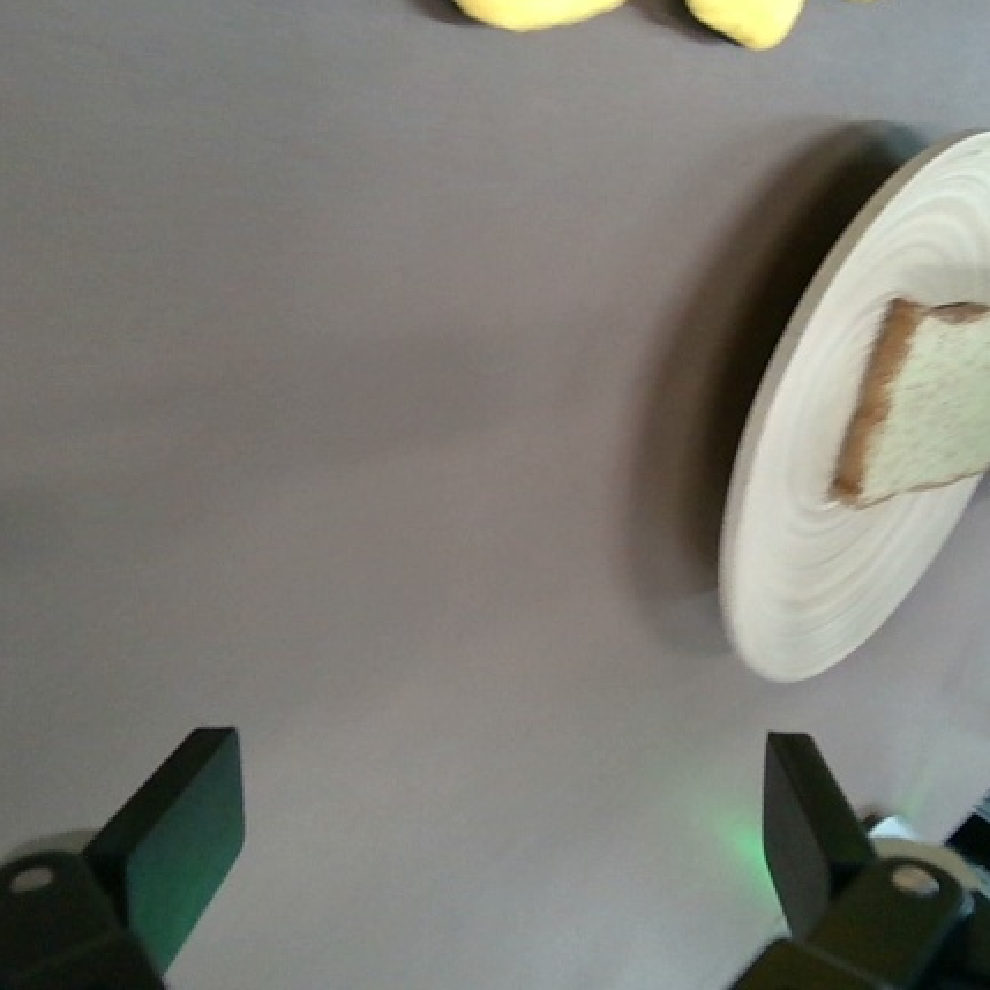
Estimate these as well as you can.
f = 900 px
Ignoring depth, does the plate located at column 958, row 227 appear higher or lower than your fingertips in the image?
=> Higher.
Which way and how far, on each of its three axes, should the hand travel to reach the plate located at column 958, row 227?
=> Right 210 millimeters, up 147 millimeters and forward 296 millimeters.
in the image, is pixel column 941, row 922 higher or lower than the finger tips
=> Lower.
